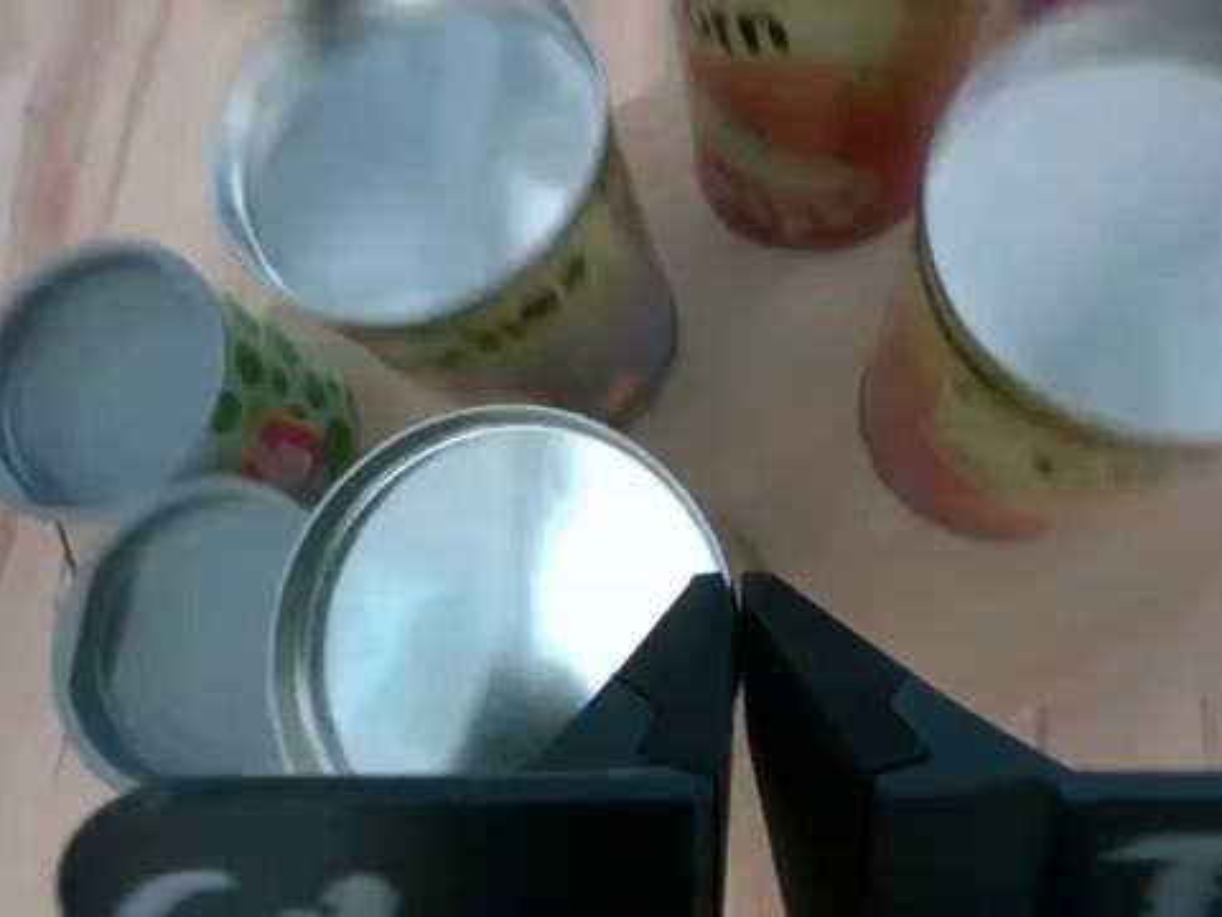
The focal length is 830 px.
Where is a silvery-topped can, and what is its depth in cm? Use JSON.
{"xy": [143, 385], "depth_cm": 18.1}
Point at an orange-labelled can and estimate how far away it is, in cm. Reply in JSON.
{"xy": [821, 80], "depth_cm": 15.1}
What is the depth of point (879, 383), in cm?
18.5
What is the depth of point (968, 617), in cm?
19.7
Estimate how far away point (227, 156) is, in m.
0.133
